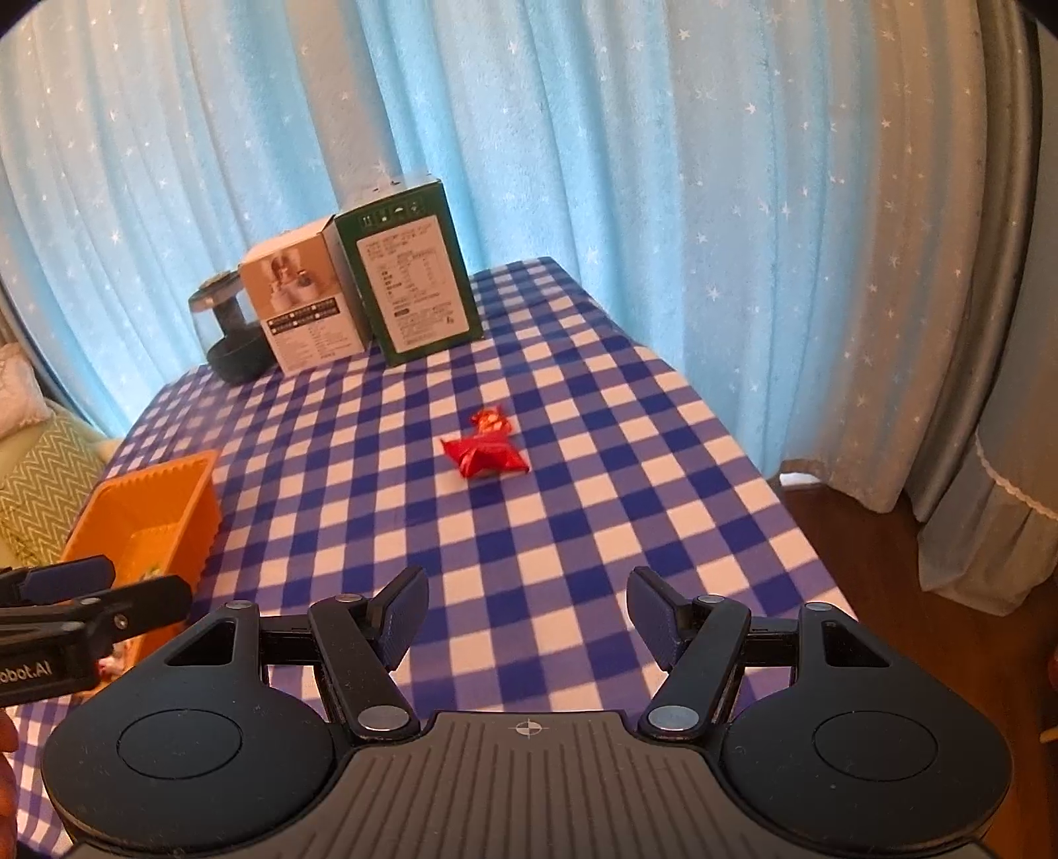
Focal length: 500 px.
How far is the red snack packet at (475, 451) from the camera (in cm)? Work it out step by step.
Actual size ≈ 5.0 cm
Edges: (454, 461), (508, 438)
Size in pixels = √((508 - 454)² + (461 - 438)²) = 59 px
Depth = focal length × actual size / size in pixels = 500 × 5.0 / 59 = 42.4 cm
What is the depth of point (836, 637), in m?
0.07
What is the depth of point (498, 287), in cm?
73.0
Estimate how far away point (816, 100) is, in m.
0.58
